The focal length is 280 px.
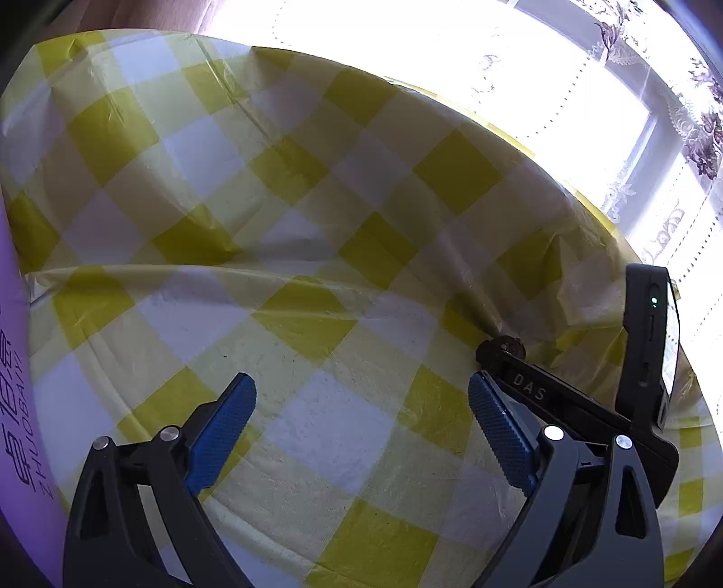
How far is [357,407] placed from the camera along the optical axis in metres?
0.16

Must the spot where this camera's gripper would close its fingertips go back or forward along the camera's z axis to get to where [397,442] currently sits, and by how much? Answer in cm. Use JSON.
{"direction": "forward", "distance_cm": 1.9}

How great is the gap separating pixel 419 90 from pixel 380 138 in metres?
0.08

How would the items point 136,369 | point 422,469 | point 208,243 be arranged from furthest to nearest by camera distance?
point 208,243, point 422,469, point 136,369

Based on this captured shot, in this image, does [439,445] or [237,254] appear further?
[237,254]

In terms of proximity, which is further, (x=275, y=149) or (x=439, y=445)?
(x=275, y=149)

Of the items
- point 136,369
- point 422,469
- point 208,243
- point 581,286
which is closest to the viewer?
point 136,369

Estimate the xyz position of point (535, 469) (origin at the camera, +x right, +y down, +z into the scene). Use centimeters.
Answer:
(4.6, 4.6, 5.4)

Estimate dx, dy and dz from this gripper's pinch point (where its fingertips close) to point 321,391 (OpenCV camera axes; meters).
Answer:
(-0.024, 0.019, 0.025)

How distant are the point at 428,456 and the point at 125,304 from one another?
8.40 inches

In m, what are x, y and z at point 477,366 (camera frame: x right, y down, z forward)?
(0.102, 0.059, 0.229)

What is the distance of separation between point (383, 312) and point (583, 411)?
0.538ft

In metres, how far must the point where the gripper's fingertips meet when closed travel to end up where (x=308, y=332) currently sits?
0.07

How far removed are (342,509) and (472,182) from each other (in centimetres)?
24.5

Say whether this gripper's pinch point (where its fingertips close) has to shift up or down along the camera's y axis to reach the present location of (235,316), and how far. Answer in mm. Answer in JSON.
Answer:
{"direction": "up", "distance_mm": 24}

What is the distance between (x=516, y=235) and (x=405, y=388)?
0.533 feet

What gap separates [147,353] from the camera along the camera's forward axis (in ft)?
0.39

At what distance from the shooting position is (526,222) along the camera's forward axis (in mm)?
206

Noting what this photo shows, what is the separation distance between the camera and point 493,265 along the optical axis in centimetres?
24.1

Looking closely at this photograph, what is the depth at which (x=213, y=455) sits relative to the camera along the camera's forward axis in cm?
6.9

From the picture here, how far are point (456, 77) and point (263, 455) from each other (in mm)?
359

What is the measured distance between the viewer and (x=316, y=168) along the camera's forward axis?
0.23m

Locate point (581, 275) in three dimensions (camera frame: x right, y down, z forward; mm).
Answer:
(206, -23, 203)

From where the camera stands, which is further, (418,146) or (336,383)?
(418,146)

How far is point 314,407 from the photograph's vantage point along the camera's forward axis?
147 millimetres

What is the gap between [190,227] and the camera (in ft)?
0.54

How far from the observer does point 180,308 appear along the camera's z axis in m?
0.15
